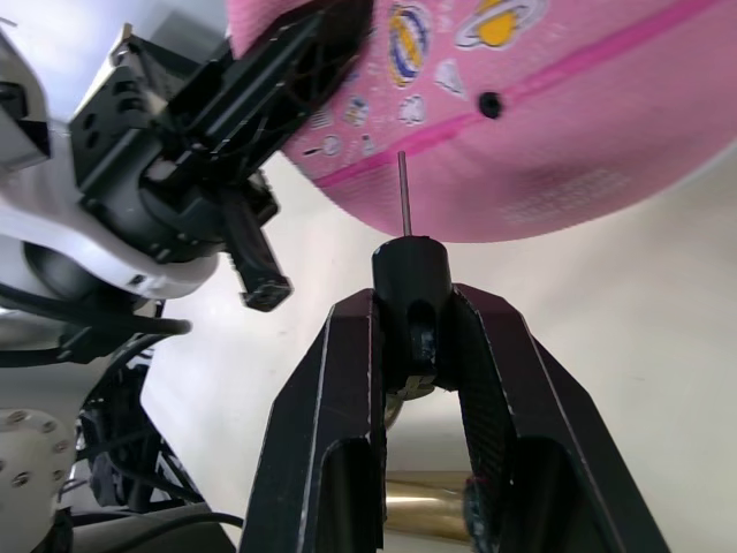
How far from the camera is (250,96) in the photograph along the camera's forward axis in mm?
122

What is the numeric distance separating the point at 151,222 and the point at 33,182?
31mm

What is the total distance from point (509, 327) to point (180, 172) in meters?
0.104

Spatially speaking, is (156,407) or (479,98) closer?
(479,98)

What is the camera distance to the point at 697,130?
0.102 meters

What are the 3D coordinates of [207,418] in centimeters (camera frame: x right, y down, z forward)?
(-14.5, 13.3, 40.9)

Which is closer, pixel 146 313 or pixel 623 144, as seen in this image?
pixel 623 144

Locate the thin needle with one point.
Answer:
(403, 190)

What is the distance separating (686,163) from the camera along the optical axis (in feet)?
0.361

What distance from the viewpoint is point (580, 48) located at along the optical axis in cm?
9.3

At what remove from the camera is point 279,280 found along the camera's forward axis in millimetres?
127

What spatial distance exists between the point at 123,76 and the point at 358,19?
71mm

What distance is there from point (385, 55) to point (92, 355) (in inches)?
5.46

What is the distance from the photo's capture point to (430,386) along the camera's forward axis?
90 millimetres

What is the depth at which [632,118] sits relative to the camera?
0.101 metres

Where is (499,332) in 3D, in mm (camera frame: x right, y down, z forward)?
(22, 10, 74)

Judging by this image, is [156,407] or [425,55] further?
[156,407]

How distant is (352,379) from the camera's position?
0.218ft
